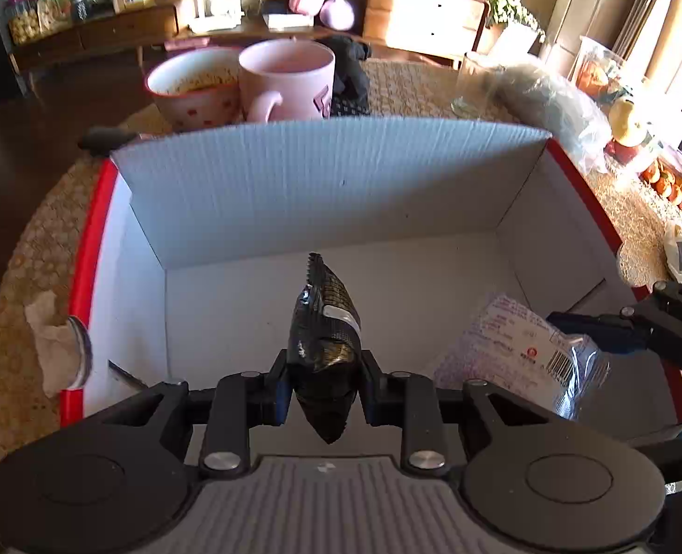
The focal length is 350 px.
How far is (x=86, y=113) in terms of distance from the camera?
1.13 m

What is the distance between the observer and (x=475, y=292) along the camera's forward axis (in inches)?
9.83

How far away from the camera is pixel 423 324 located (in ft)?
0.76

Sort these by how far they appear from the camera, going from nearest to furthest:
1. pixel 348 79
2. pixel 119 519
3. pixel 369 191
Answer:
pixel 119 519, pixel 369 191, pixel 348 79

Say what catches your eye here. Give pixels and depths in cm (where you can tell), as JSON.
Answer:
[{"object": "patterned bowl", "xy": [194, 88]}, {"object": "patterned worktop", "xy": [17, 290]}, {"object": "dark snack packet", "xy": [324, 332], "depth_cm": 11.8}, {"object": "crumpled tissue", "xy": [51, 346], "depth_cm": 16.8}, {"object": "pink mug", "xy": [289, 81], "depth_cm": 23.1}, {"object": "red-edged cardboard box", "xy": [329, 174], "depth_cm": 19.6}]

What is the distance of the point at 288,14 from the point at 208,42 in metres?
0.48

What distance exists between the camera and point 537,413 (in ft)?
0.23

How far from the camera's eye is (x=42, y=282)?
0.700 ft

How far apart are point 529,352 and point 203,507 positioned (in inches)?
5.43

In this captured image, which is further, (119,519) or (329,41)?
(329,41)

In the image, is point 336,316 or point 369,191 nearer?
point 336,316

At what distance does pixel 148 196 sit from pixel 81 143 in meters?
0.23

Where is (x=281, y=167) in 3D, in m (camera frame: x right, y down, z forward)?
(-0.033, -0.060, 0.185)

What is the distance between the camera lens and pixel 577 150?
34.4 centimetres

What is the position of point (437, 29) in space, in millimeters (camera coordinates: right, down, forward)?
(428, -1060, 1188)

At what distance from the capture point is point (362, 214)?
0.23 meters

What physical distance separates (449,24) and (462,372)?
1566mm

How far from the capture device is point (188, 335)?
0.21 metres
